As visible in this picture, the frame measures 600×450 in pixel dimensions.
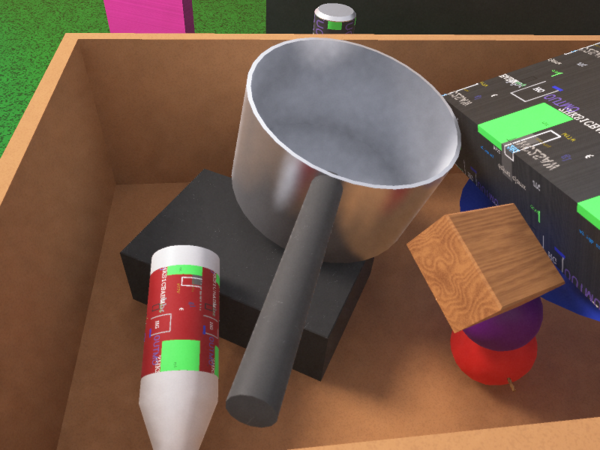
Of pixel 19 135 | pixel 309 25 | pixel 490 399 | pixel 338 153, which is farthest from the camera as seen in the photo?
pixel 309 25

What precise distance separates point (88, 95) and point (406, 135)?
299mm

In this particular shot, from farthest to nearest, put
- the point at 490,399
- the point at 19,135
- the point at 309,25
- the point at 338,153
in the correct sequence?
the point at 309,25 → the point at 338,153 → the point at 490,399 → the point at 19,135

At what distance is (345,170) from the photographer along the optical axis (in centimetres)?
46.0

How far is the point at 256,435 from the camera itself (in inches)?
14.13

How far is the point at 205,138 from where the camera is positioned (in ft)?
1.720

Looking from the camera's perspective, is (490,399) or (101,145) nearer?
(490,399)

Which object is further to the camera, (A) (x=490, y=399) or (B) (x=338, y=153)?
(B) (x=338, y=153)

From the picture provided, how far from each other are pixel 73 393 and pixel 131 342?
56mm

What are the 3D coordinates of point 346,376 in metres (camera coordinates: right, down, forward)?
(0.038, 0.122, 0.398)

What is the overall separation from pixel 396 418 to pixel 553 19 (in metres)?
0.692

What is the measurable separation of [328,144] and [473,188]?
0.468 ft

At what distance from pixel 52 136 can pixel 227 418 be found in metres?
0.247

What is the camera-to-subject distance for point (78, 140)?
424 millimetres

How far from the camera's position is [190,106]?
496 mm

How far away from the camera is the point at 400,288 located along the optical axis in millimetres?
467

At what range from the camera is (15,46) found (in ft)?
7.621

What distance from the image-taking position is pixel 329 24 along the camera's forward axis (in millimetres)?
606

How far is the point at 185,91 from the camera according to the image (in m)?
0.484

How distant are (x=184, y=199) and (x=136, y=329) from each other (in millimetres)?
121

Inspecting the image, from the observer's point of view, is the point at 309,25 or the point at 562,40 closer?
the point at 562,40

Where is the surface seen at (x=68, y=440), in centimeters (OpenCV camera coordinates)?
(-16.4, 15.3, 34.9)

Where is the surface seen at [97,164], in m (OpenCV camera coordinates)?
(-0.198, -0.059, 0.479)
